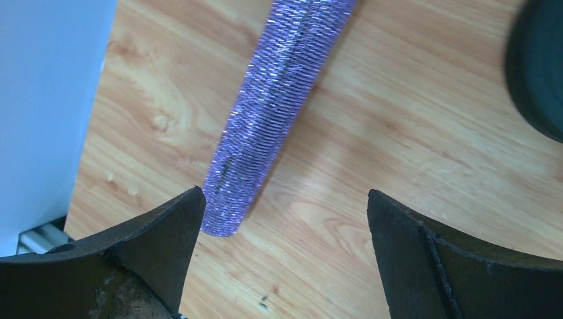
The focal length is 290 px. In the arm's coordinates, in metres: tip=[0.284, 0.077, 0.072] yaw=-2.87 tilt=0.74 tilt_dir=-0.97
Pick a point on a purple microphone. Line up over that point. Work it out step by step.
Purple microphone: at (305, 22)
Going straight down, the gripper lands at: (309, 169)
Gap right in the picture ≈ 0.004 m
Gap up in the picture ≈ 0.089 m
Picture right, in the arm's axes = (cos(yaw), sin(yaw)) = (cos(-2.87), sin(-2.87)) = (-0.963, -0.268)
Picture up, in the arm's axes = (-sin(yaw), cos(yaw)) = (0.268, -0.963)
Move = gap right × picture right + gap up × picture up = 0.004 × (-0.963, -0.268) + 0.089 × (0.268, -0.963) = (0.020, -0.087) m
Goal = tip + move = (0.284, 0.077) + (0.020, -0.087) = (0.304, -0.010) m
Distance to move = √(0.020² + (-0.087)²) = 0.089 m
Lined up to begin with (within 0.02 m)? 0.089 ≥ 0.02, so no
